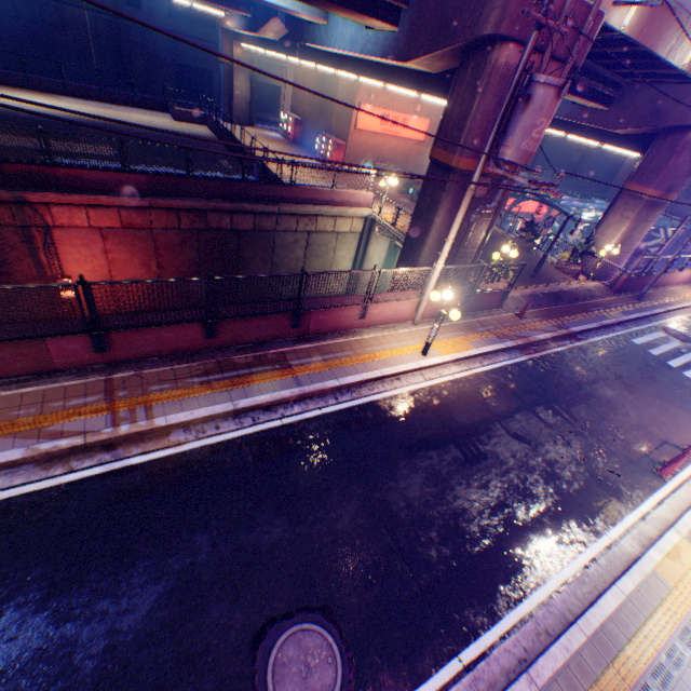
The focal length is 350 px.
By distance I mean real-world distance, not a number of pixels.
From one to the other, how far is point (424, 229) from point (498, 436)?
7.54 meters

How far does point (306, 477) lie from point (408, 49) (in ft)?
43.4

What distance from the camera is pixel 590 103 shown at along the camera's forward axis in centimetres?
1744

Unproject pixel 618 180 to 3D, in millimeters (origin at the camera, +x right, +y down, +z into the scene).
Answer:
(41426, -25020, 52500)

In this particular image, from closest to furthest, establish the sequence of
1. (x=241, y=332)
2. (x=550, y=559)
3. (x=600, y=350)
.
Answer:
(x=550, y=559) < (x=241, y=332) < (x=600, y=350)

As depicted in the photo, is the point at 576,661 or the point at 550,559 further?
the point at 550,559

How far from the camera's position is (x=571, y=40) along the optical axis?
984 centimetres

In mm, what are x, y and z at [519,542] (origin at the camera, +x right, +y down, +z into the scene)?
(3547, 4008, 7027)

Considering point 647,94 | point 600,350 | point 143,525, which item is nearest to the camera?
point 143,525

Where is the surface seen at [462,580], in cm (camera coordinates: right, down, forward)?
(211, 424, 623)

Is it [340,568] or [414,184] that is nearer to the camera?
[340,568]

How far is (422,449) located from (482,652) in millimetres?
3715

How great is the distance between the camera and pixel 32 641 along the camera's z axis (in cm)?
451

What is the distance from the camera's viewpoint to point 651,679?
5492 mm

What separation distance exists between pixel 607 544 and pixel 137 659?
8.85 metres

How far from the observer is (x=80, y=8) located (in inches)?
1252

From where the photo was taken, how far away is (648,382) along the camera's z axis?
13.1 meters

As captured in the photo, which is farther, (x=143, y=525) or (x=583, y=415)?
(x=583, y=415)

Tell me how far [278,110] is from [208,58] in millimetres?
9329

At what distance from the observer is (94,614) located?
4.84 metres

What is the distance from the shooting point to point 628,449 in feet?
32.6

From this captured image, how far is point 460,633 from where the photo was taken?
5.60m

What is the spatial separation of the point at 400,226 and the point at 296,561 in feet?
59.9
